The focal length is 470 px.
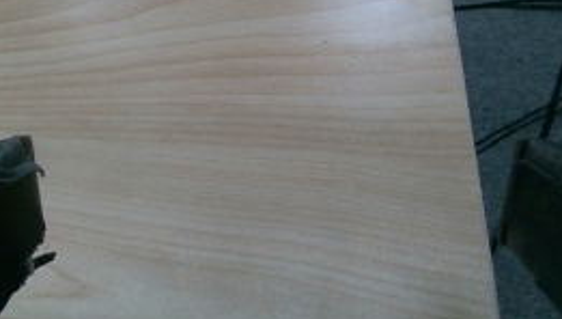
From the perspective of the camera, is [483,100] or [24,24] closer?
[24,24]

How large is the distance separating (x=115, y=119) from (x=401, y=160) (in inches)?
3.68

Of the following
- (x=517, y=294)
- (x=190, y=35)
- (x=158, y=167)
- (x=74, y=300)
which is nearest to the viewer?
(x=74, y=300)

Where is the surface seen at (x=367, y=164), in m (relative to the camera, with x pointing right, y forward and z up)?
(0.024, 0.139, -0.001)

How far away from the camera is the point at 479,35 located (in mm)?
1119

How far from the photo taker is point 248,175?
139mm

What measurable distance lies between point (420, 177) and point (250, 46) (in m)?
0.078

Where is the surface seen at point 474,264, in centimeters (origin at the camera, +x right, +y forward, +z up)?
(4.6, 12.1, -2.5)

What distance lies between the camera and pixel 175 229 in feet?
0.426

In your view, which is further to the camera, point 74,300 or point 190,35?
point 190,35

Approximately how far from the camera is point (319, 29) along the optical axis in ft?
0.576

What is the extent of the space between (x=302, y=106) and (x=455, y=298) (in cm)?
7.0

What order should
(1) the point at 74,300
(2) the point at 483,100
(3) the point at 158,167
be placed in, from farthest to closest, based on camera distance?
(2) the point at 483,100 > (3) the point at 158,167 > (1) the point at 74,300

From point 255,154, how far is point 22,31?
12.6cm

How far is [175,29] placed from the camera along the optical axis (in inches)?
7.16

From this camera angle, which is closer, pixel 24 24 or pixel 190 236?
pixel 190 236

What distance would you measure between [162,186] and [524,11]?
124.3cm

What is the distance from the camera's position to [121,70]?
0.170 meters

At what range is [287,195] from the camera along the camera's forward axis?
135 millimetres

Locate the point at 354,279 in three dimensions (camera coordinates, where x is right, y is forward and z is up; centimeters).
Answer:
(1.7, 12.0, -2.9)

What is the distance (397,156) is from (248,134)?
45 millimetres

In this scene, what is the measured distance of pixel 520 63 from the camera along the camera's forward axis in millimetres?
1060

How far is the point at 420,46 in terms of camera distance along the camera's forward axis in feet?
0.546
